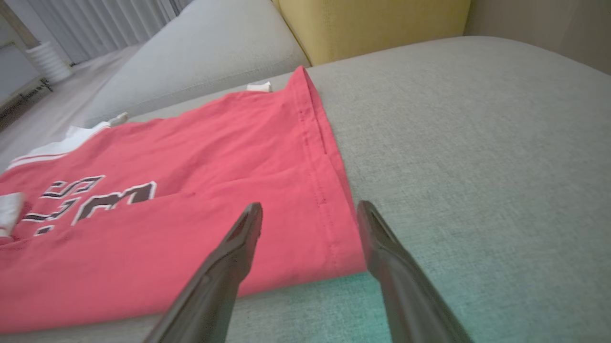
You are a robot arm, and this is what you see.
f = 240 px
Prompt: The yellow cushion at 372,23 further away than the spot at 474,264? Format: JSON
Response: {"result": true}

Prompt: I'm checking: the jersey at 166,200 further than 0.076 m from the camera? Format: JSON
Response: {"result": true}

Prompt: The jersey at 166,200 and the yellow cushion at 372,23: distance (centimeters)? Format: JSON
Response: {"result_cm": 45.6}

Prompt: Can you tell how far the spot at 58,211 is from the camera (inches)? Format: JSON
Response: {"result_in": 8.1}

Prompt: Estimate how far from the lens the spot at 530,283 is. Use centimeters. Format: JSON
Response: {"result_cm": 11.4}

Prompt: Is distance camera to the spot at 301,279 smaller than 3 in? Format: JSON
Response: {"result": false}

